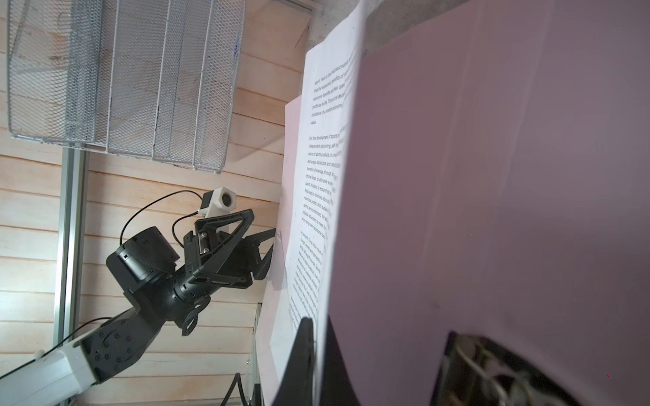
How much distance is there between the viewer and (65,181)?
18.29 inches

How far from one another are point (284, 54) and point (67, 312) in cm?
74.1

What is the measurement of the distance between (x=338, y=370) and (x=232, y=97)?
48.2 centimetres

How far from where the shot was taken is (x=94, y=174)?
0.503m

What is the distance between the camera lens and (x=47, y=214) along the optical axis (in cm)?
49.6

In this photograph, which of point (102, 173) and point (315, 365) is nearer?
point (315, 365)

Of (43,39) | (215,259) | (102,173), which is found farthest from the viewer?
(102,173)

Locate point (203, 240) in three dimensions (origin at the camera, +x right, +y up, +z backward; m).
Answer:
(-0.128, -0.047, -0.277)

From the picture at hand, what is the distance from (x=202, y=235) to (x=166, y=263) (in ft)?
0.295

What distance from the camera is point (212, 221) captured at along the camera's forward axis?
0.937 ft

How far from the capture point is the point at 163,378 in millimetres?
617

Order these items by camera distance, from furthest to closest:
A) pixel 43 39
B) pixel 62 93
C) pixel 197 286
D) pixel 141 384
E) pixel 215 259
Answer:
pixel 141 384 → pixel 62 93 → pixel 43 39 → pixel 197 286 → pixel 215 259

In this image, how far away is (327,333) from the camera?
0.080 meters

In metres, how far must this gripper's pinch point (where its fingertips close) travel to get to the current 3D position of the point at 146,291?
0.315

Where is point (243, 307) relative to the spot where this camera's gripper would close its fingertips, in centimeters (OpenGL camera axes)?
(-18.3, -23.2, -54.0)

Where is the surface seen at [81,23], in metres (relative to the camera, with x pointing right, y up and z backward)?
(-0.414, 0.300, -0.412)

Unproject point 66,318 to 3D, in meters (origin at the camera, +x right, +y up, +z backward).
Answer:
(-0.547, -0.252, -0.511)

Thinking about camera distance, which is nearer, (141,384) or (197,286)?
(197,286)

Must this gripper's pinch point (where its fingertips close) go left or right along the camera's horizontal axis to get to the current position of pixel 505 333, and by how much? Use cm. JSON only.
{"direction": "right", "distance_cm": 5.5}

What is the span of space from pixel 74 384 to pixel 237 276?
226 mm

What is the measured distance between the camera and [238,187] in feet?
1.884

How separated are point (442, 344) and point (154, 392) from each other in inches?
33.10

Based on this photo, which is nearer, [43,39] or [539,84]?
[539,84]

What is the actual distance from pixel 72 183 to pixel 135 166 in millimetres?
114

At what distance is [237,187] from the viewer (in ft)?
1.883

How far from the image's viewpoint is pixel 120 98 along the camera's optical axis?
0.396 metres

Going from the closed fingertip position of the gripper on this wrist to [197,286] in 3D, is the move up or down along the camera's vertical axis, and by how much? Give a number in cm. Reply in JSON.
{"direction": "down", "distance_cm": 5.7}
